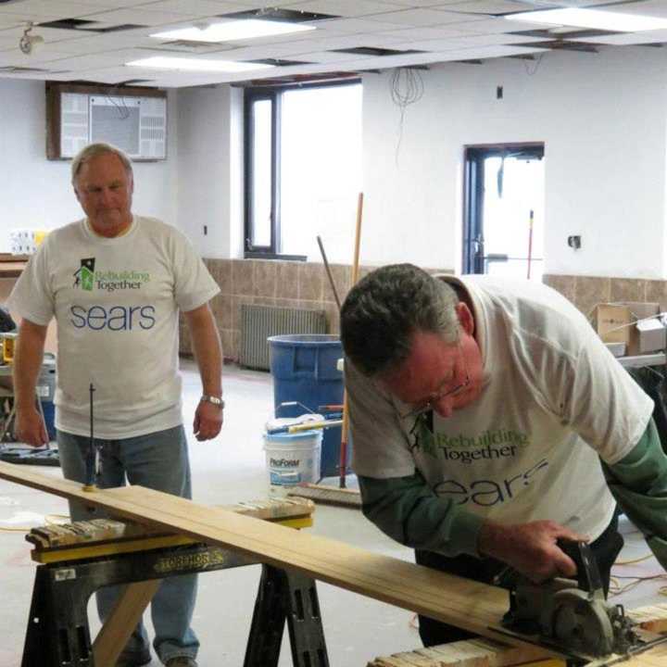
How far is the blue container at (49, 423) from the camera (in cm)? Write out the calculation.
Opposite edges: (47, 400), (51, 440)
True span ≈ 23.8 cm
Apparent span = √((51 − 47)² + (440 − 400)²) = 40 px
Focal length ≈ 1340 px
Distance = focal length × true span ÷ apparent span = 1340 × 23.8 ÷ 40 = 797.3 cm
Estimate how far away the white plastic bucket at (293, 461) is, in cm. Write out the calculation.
Opposite edges: (285, 433), (285, 490)
True span ≈ 28.3 cm
Apparent span = 490 − 433 = 57 px
Distance = focal length × true span ÷ apparent span = 1340 × 28.3 ÷ 57 = 665.3 cm
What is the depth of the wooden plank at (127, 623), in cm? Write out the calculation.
Opposite edges: (143, 581), (98, 666)
True span ≈ 24.5 cm
Apparent span = √((143 − 98)² + (666 − 581)²) = 96 px
Distance = focal length × true span ÷ apparent span = 1340 × 24.5 ÷ 96 = 342.0 cm
